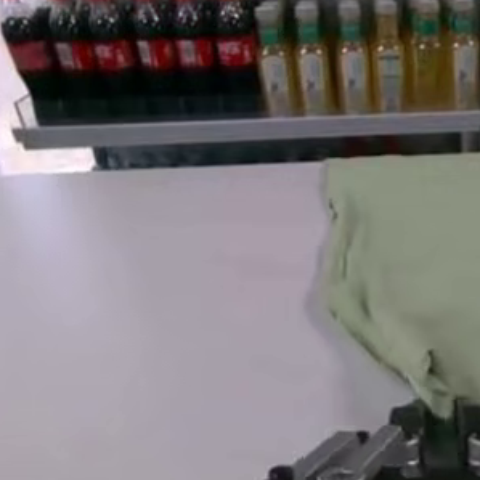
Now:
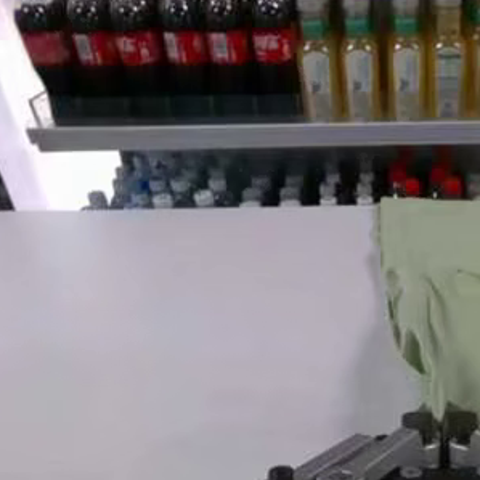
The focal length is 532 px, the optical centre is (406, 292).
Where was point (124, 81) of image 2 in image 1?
[102, 84]
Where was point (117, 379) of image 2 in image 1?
[135, 263]
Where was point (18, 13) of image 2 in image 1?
[4, 25]
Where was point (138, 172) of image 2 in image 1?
hidden
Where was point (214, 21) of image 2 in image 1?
[182, 30]
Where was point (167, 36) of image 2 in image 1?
[140, 43]
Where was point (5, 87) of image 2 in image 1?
out of view
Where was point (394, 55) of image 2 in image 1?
[342, 57]
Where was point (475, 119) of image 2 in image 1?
[415, 112]
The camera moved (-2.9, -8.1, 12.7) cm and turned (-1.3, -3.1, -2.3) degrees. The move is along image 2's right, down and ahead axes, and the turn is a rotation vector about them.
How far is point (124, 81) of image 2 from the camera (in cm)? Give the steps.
Same point in image 1: (102, 84)
Lens distortion: small
Without the rotation = (102, 84) rotated by (1.3, 3.1, 2.3) degrees = (145, 65)
Parallax in x = 145 - 124 = 21 px
Pixels from centre = 145 - 406 = -261 px
Depth = (focal length · move right - pixels from centre · move ahead) / parallax = (532 · (-2.9) - (-261) · 12.7) / 21 = (-1542.8 - (-3314.7)) / 21 = 1771.9 / 21 = 84.4 cm
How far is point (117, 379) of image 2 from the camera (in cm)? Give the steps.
Same point in image 1: (135, 263)
Lens distortion: small
Without the rotation = (135, 263) rotated by (1.3, 3.1, 2.3) degrees = (171, 242)
Parallax in y = 242 - 379 = -137 px
Pixels from centre = 242 - 292 = -50 px
Depth = (focal length · move down - pixels from centre · move ahead) / parallax = (532 · (-8.1) - (-50) · 12.7) / (-137) = (-4309.2 - (-635)) / (-137) = -3674.2 / (-137) = 26.8 cm
